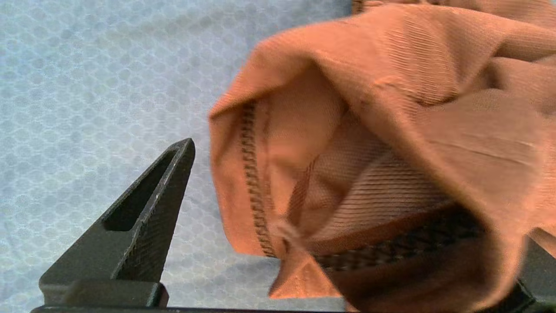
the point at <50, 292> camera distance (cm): 6.1
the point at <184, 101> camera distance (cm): 16.2
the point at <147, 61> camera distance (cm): 15.8
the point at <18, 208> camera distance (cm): 15.2
